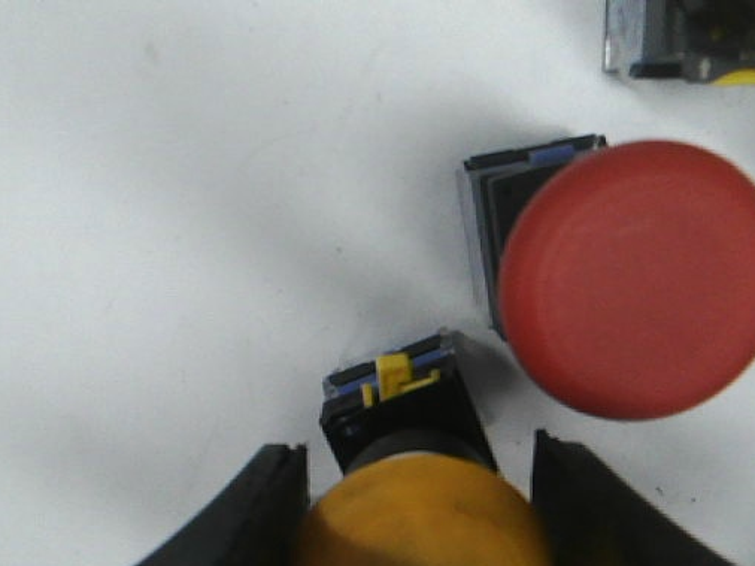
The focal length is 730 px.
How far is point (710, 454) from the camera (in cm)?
18.6
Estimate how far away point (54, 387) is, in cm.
17.0
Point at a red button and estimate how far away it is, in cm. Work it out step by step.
Location: (643, 269)
Endpoints: (641, 142), (641, 417)
Size in pixels = 417 - 142 = 275 px
Actual size ≈ 3.7 cm
Distance = focal length · actual size / size in pixels = 730 · 3.7 / 275 = 9.8 cm
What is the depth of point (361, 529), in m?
0.101
